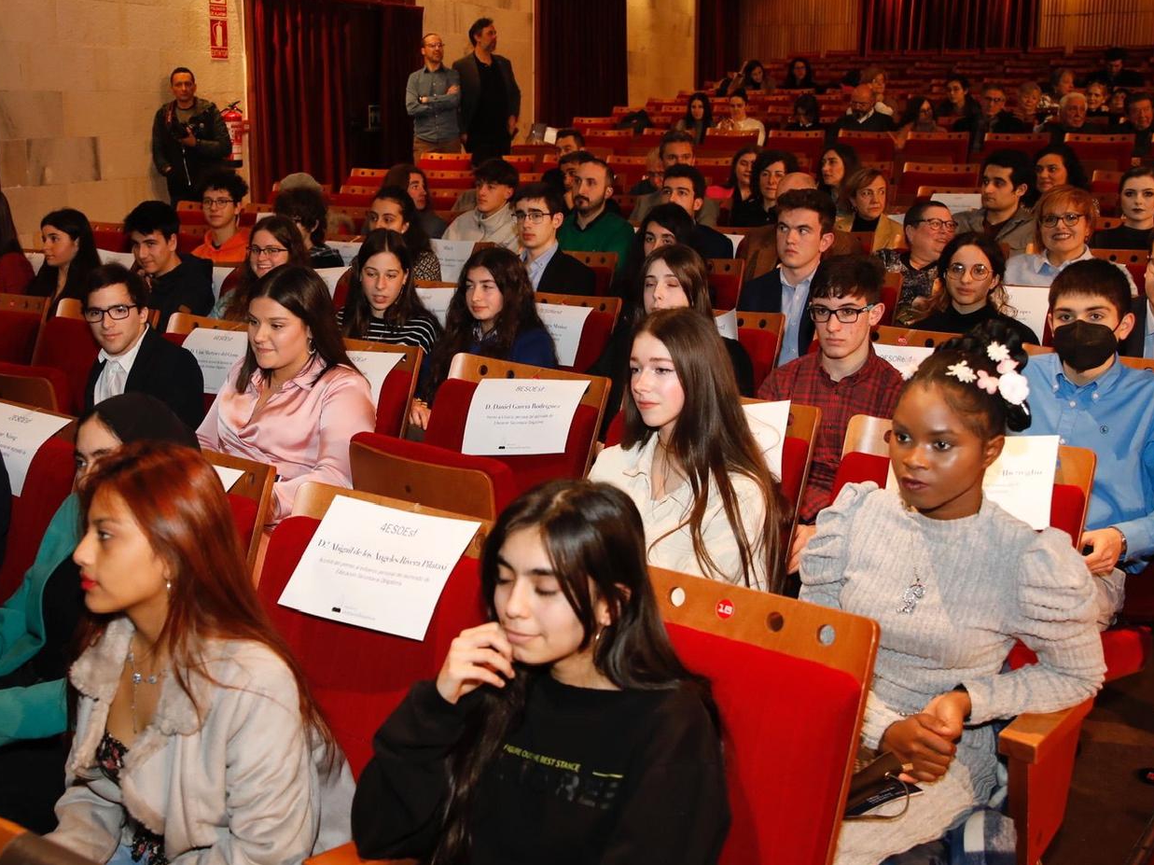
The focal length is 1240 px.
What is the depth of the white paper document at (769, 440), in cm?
294.1
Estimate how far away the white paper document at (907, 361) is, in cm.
374.2
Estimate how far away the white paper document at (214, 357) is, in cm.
423.8
